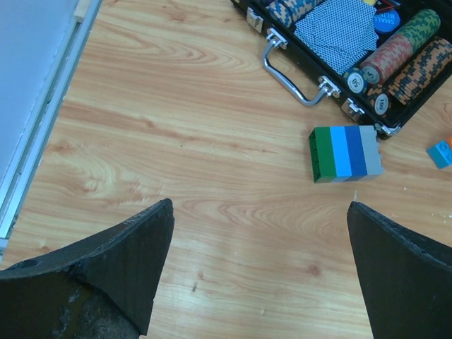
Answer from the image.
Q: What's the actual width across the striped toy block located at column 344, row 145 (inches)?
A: 3 in.
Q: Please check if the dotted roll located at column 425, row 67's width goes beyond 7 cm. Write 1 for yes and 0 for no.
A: 0
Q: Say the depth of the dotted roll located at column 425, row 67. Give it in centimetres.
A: 40 cm.
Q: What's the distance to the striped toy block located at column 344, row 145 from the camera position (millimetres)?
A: 371 mm.
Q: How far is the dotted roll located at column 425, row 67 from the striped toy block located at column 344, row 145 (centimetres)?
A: 16 cm.
